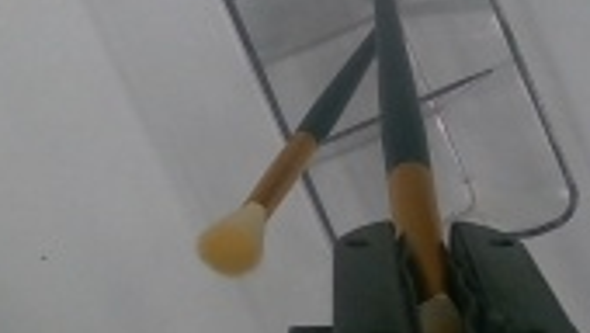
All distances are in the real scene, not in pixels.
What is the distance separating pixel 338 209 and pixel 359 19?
72 millimetres

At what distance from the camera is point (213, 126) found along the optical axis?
11.38 inches

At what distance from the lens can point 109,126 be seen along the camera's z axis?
289 mm

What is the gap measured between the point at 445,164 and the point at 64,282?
0.494 ft

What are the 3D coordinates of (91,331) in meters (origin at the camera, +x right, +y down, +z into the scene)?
(-0.076, 0.062, 0.286)

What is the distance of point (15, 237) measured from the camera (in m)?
0.288

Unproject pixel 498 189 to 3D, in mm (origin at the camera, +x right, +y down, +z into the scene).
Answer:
(79, 9, 287)

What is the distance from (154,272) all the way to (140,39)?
8.7 cm

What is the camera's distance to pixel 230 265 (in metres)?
0.155

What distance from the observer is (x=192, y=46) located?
29.0 cm

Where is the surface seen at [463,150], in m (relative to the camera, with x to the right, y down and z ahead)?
(0.065, -0.006, 0.287)

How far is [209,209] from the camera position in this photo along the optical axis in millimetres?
288

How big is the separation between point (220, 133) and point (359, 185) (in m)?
0.056

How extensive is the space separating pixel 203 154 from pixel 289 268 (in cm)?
5.4

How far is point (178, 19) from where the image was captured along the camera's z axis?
0.954 feet

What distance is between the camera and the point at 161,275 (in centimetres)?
28.7

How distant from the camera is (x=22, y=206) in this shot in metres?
0.288

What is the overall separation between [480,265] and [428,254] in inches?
0.74
